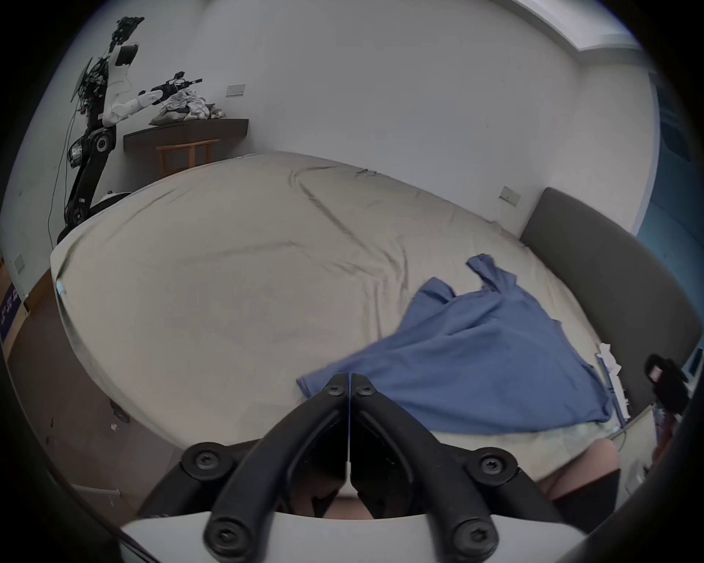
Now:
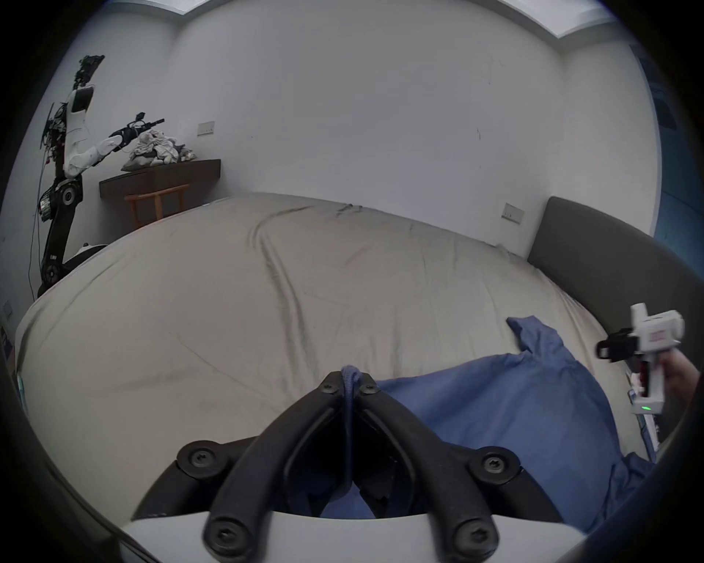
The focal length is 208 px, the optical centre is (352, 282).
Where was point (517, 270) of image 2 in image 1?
[505, 241]
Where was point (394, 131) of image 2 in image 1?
[411, 110]
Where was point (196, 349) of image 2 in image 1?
[273, 236]
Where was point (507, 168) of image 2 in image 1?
[509, 155]
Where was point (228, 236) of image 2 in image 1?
[272, 179]
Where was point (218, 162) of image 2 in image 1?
[246, 121]
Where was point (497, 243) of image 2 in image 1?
[492, 220]
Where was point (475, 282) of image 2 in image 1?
[465, 236]
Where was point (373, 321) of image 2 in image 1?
[389, 238]
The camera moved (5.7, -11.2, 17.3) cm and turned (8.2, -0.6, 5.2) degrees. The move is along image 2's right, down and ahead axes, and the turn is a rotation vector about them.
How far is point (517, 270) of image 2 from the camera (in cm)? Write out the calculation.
Match in image 1: (505, 241)
Lens distortion: too large to triangulate
Depth ≈ 81.9 cm
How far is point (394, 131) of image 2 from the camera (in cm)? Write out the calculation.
Match in image 1: (411, 110)
Lens distortion: too large to triangulate
Depth ≈ 94.7 cm
